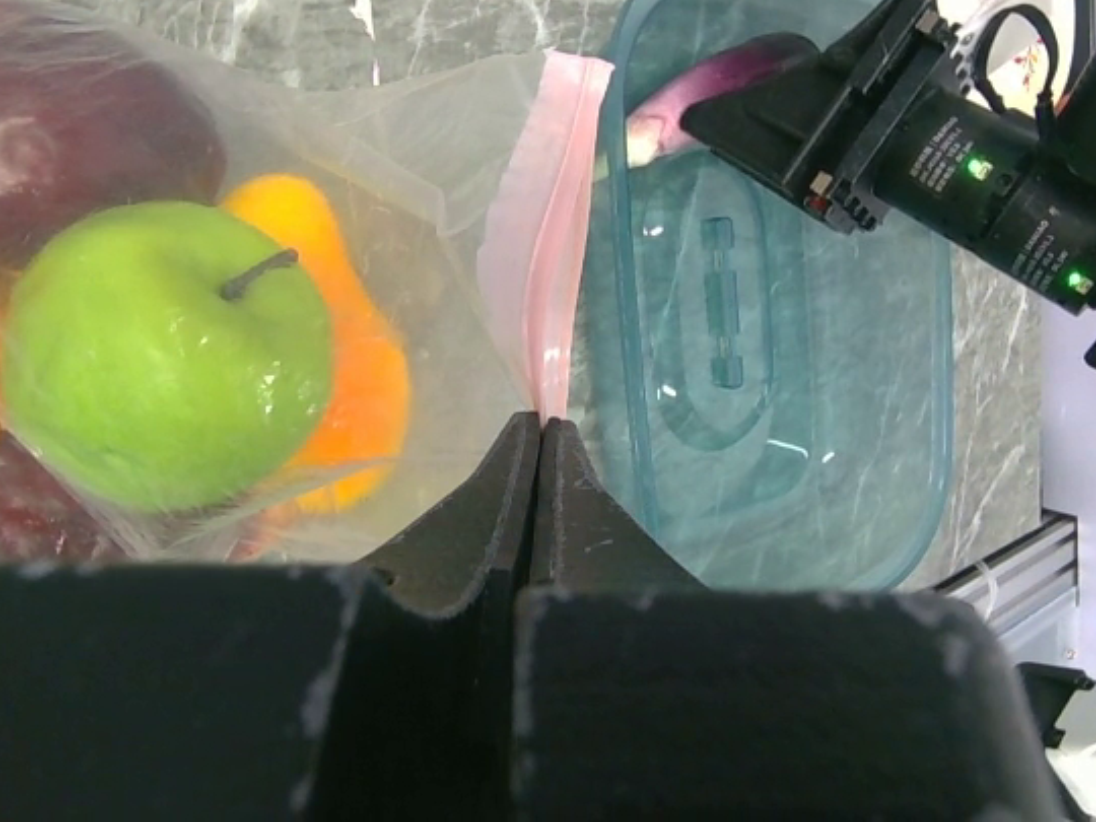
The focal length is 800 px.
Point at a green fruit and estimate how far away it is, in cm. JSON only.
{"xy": [165, 384], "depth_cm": 18.5}
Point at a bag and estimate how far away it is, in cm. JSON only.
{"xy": [246, 315], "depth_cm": 20.5}
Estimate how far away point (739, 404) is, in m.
0.51
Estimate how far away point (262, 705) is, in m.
0.03
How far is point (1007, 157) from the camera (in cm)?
32.1
